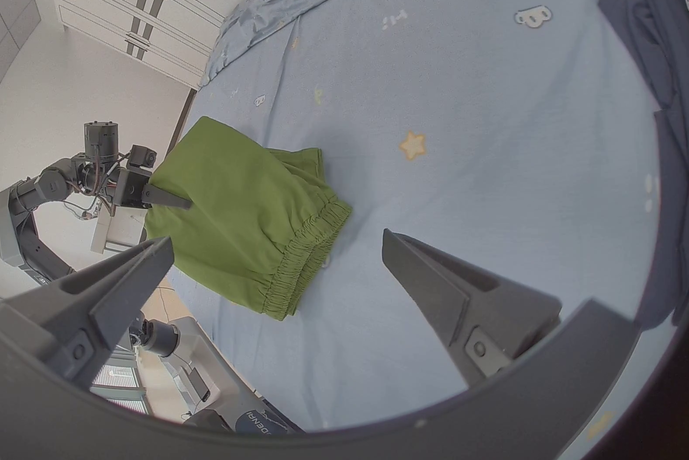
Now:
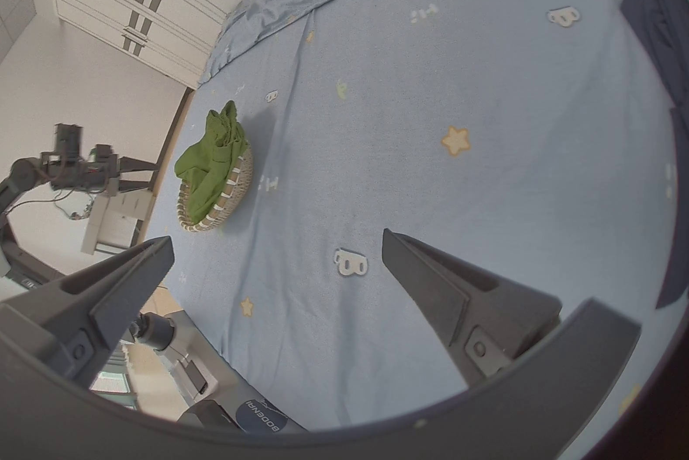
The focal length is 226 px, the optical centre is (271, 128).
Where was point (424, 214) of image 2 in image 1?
[379, 214]
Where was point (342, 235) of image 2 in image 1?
hidden
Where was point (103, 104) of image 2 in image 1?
[109, 107]
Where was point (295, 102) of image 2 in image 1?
[279, 107]
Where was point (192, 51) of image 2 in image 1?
[194, 54]
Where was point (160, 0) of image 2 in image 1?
[160, 6]
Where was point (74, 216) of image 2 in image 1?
[85, 215]
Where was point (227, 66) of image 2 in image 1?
[223, 70]
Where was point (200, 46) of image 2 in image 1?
[200, 49]
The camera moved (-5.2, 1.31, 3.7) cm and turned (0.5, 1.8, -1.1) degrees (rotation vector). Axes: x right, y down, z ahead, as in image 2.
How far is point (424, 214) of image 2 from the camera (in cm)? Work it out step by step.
Same point in image 1: (379, 214)
Lens distortion: too large to triangulate
Estimated depth ~ 22.3 cm
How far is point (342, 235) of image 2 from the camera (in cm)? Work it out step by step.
Same point in image 1: hidden, so can't triangulate
Estimated depth ~ 29.1 cm
